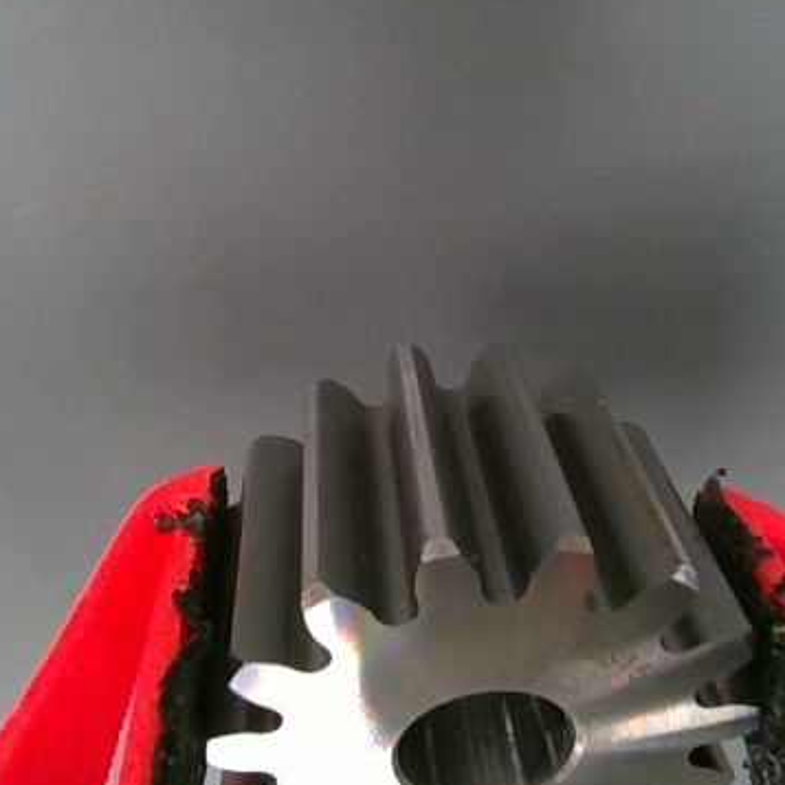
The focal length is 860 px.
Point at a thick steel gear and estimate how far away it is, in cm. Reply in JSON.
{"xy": [489, 621], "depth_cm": 6.9}
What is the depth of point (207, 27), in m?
0.11
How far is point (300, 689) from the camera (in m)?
0.07
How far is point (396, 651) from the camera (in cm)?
7.0
